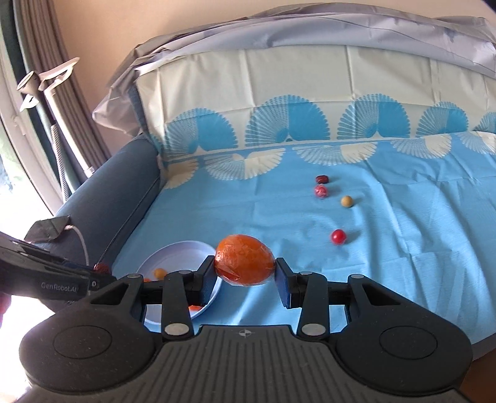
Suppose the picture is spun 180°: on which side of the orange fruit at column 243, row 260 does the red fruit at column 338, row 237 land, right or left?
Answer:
Left
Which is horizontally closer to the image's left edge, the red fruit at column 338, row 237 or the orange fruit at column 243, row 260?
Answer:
The orange fruit
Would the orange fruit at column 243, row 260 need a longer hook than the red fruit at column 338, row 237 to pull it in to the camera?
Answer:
No
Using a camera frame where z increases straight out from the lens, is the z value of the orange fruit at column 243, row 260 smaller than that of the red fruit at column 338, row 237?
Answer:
Yes
